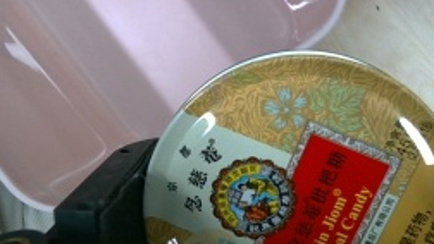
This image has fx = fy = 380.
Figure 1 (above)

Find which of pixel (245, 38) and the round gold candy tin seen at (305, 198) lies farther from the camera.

pixel (245, 38)

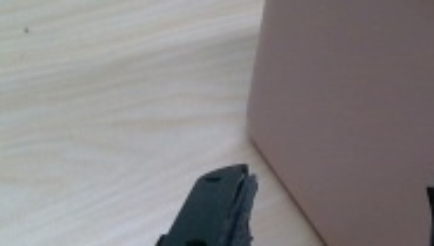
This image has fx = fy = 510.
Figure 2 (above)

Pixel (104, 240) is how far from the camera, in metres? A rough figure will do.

approximately 0.20 m

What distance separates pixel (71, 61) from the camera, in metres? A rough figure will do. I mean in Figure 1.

approximately 0.28 m

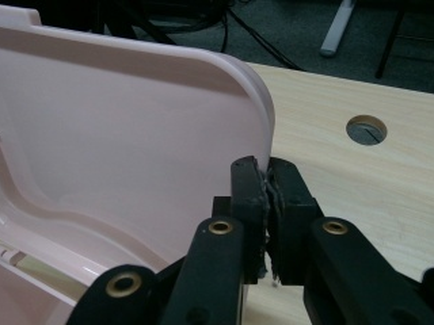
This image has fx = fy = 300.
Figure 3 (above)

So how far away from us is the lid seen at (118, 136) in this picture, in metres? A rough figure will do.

approximately 0.17 m

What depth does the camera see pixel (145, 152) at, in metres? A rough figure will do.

approximately 0.17 m

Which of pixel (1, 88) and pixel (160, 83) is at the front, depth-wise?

pixel (160, 83)

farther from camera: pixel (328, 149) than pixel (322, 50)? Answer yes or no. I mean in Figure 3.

no

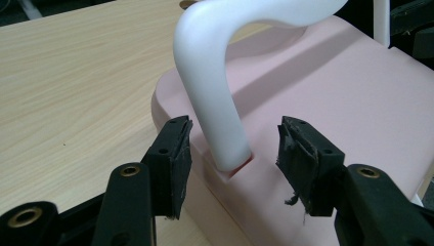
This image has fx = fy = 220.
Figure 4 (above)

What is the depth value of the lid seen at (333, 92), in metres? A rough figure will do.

approximately 0.16 m

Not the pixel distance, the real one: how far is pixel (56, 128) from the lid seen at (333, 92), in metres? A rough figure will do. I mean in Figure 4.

approximately 0.30 m

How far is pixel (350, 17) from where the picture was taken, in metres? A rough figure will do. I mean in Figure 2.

approximately 0.16 m

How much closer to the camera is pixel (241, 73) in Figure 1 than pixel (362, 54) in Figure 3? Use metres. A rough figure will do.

1.22 m

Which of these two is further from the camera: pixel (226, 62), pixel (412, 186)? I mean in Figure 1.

pixel (226, 62)

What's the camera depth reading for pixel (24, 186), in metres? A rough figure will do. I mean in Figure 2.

approximately 0.22 m

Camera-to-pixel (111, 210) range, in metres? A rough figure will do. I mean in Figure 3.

approximately 0.20 m

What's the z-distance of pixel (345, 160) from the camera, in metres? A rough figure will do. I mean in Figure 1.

approximately 0.07 m

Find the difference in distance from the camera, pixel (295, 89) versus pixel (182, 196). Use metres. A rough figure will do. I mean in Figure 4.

approximately 0.07 m

